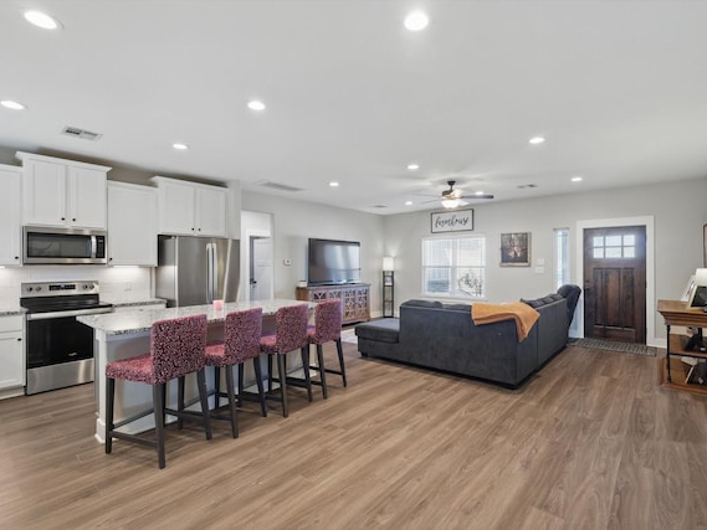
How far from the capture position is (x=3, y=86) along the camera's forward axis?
2.76m

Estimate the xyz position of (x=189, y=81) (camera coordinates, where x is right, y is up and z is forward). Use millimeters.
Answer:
(-1183, 1330, 2671)

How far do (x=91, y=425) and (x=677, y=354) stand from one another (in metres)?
5.86

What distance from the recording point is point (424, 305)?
4.65 m

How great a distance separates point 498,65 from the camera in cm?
240

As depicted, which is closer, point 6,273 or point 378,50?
point 378,50

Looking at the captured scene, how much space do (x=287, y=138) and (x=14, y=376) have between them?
373 cm

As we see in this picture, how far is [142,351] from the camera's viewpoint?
3.07m

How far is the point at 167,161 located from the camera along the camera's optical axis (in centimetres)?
475

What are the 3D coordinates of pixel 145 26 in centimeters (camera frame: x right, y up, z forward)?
(-115, 133, 206)

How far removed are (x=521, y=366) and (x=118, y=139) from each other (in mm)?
4957

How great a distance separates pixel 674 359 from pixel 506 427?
383 cm

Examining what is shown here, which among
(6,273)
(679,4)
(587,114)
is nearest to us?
(679,4)

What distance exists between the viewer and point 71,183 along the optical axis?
14.1 ft

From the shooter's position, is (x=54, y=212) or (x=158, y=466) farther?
(x=54, y=212)

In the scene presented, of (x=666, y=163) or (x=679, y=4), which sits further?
(x=666, y=163)

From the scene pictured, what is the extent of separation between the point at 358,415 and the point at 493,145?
3.17 m

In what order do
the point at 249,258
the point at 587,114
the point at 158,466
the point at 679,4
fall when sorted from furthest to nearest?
the point at 249,258 > the point at 587,114 > the point at 158,466 > the point at 679,4

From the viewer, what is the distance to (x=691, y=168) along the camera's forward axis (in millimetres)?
4886

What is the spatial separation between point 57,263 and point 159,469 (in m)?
3.04

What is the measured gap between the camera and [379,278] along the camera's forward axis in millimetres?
9547

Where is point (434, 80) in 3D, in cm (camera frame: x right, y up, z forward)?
(58, 133, 261)

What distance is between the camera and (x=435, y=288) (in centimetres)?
872
